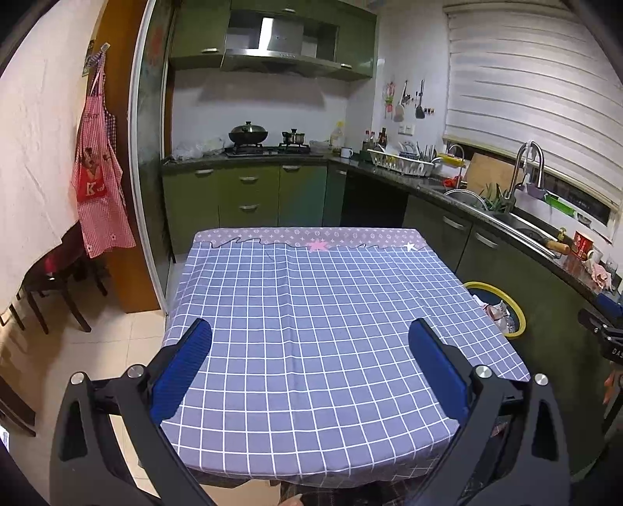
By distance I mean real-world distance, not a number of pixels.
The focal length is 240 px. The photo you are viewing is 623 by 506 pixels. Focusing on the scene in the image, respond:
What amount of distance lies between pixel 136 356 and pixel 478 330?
55.92 inches

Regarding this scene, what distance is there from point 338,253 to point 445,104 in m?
1.593

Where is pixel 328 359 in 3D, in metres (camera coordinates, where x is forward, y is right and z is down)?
(0.310, 0.025, 0.144)

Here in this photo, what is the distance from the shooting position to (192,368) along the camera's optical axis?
8.7 cm

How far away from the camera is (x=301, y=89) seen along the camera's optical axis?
1.898m

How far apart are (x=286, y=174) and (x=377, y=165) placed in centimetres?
68.8

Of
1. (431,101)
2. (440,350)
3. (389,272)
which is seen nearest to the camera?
(440,350)

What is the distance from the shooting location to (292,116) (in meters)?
2.006

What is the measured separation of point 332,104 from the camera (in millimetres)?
2087

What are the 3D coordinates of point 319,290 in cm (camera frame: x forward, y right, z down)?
(44.5, 1.7, 6.7)

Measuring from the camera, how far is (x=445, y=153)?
4.685 feet

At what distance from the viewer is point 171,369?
2.81 inches

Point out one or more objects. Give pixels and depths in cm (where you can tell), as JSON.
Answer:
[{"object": "red apron", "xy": [101, 187]}, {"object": "blue checked cloth", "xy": [311, 311], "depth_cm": 39.4}]

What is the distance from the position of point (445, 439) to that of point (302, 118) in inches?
95.57

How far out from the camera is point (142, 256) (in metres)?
1.031

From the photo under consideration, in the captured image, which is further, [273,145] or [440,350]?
[273,145]

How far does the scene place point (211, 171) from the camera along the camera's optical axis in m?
1.496

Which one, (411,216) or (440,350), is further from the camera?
(411,216)
